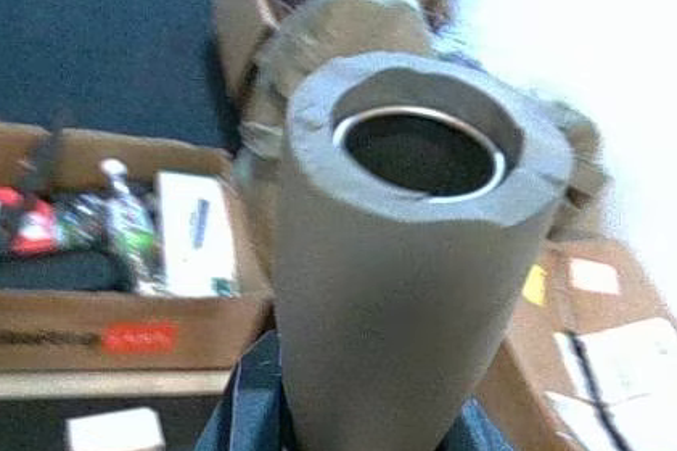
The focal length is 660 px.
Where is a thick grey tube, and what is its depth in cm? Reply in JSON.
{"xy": [372, 345], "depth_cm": 6.3}
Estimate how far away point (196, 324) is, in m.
0.878
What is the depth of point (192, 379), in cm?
96.0
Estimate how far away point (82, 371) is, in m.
0.898
